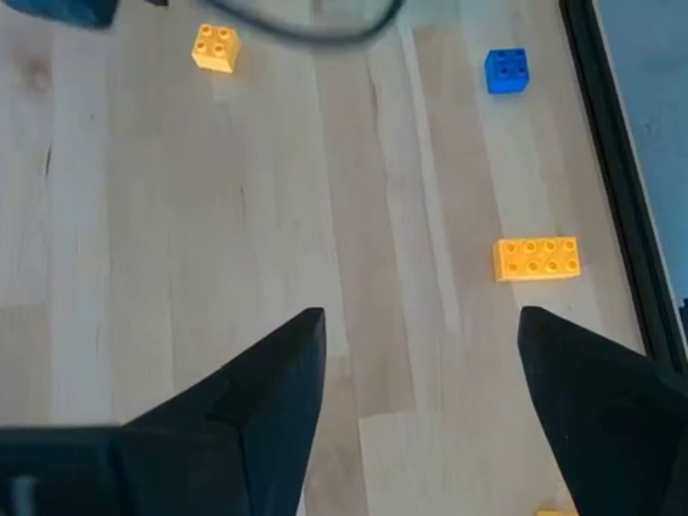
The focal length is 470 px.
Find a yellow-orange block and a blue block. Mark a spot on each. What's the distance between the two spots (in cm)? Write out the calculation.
Yellow-orange block: pixel (531, 258), depth ≈ 37.7 cm
Blue block: pixel (505, 63), depth ≈ 41.2 cm
Gap in the image plane ≈ 17.4 cm
Depth gap = 41.2 - 37.7 = 3.5 cm
Distance = √(gap in the image plane² + depth gap²) = √(17.4² + 3.5²) = 17.7 cm
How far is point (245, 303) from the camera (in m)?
0.380
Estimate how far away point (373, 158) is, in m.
0.411
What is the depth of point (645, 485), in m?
0.061
